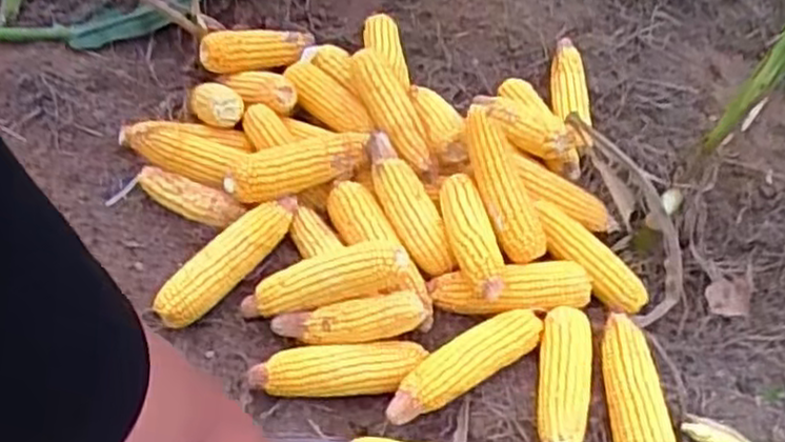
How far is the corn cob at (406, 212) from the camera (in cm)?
100.7
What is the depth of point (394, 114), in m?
1.059
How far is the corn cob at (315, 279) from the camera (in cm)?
92.6
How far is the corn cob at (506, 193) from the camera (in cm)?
100.3
